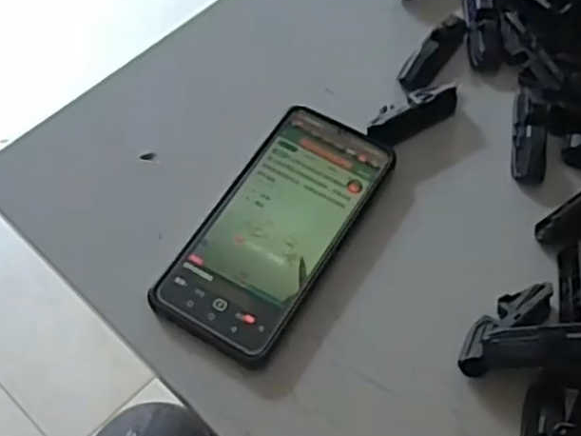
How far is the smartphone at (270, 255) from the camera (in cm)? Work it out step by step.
Edges: (341, 123), (200, 340)
Actual span across the view ≈ 15.8 cm
Span in pixels = √((341 - 200)² + (340 - 123)²) = 259 px
Focal length ≈ 700 px
Distance = focal length · actual span / span in pixels = 700 · 15.8 / 259 = 42.7 cm
